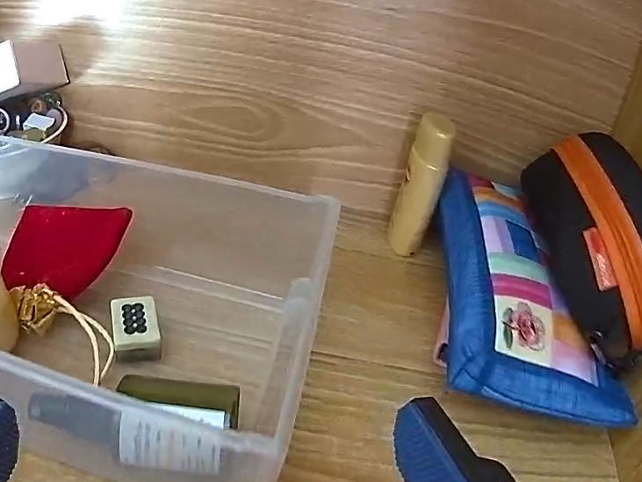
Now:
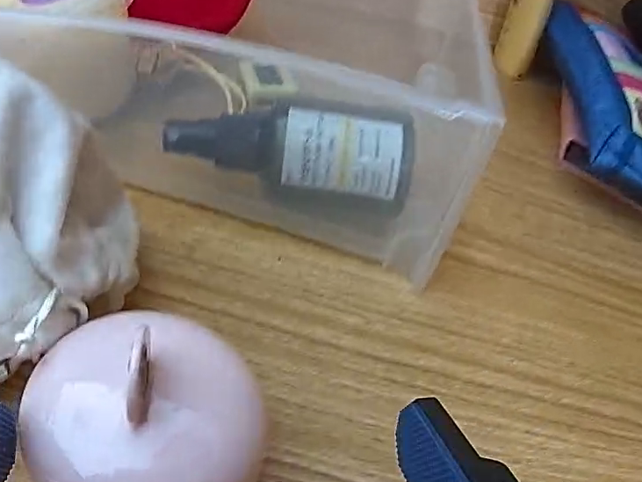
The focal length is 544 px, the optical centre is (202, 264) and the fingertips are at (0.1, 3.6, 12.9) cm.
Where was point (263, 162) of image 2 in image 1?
[108, 440]
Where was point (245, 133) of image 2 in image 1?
[92, 413]
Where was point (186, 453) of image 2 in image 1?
out of view
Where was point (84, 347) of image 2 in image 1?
out of view
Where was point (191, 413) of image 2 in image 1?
out of view
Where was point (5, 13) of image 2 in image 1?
out of view
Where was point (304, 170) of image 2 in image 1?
[137, 456]
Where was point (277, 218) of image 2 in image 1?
[129, 478]
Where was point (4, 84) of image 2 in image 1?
out of view
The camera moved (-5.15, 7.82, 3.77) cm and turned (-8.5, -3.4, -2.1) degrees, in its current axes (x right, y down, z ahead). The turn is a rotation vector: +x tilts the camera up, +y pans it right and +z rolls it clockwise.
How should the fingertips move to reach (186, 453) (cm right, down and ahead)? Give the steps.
Match in image 1: out of view, so can't triangulate
Estimated depth ≈ 11.1 cm
Right of the camera = (x − centre x) × depth / focal length = (186 − 202) × 11.1 / 544 = -0.3 cm
Down from the camera = (y − centre y) × depth / focal length = (453 − 264) × 11.1 / 544 = 3.9 cm
From the fingertips = (right, down, depth) − fingertips = (-0.3, 3.9, 11.1) − (0.1, 3.6, 12.9) = (-0.4, 0.3, -1.8) cm
Between the fingers? yes
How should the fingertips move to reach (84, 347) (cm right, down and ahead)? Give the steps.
Match in image 1: out of view, so can't triangulate
Estimated depth ≈ 12.6 cm
Right of the camera = (x − centre x) × depth / focal length = (84 − 202) × 12.6 / 544 = -2.7 cm
Down from the camera = (y − centre y) × depth / focal length = (347 − 264) × 12.6 / 544 = 1.9 cm
From the fingertips = (right, down, depth) − fingertips = (-2.7, 1.9, 12.6) − (0.1, 3.6, 12.9) = (-2.8, -1.7, -0.3) cm
Between the fingers? maybe
